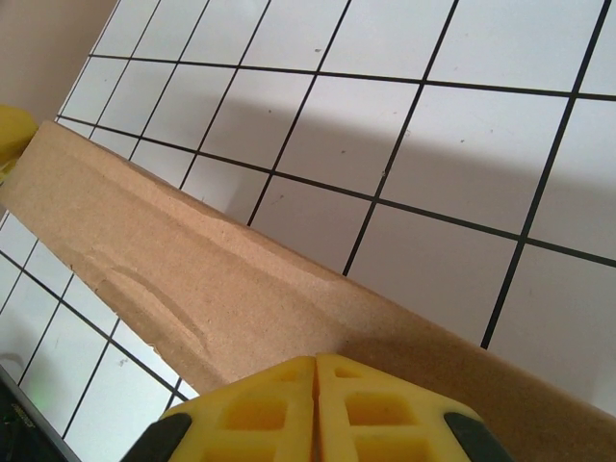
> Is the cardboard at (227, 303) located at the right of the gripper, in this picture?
no
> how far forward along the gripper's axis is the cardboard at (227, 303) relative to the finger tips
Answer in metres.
0.03 metres
